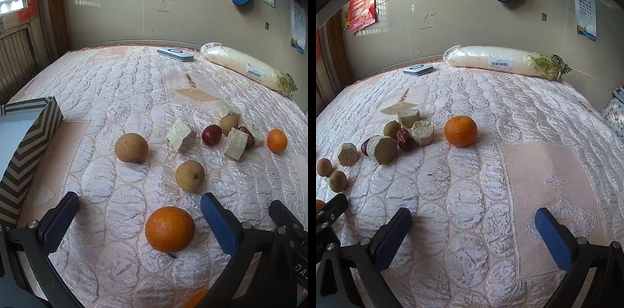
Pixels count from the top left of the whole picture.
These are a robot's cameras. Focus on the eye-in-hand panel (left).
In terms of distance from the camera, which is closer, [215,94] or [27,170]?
[27,170]

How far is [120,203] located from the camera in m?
0.108

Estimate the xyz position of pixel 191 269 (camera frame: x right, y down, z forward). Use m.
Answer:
(0.030, 0.084, 0.081)

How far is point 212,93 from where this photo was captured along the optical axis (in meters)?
0.224

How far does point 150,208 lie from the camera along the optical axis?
0.355ft

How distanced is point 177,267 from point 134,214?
5.5cm

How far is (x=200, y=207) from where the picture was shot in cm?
11.0

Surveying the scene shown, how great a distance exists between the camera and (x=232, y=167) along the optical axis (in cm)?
13.6

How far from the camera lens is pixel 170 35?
0.512 metres

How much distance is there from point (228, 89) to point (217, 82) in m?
0.027

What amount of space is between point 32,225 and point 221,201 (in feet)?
0.462

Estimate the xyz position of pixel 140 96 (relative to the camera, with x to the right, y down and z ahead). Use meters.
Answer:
(-0.018, -0.081, 0.195)

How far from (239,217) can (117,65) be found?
1.125 feet

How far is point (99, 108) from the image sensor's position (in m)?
0.175

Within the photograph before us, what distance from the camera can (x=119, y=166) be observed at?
0.419ft

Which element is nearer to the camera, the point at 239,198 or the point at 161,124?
the point at 239,198

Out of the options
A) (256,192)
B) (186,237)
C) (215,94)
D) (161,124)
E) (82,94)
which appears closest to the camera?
(186,237)
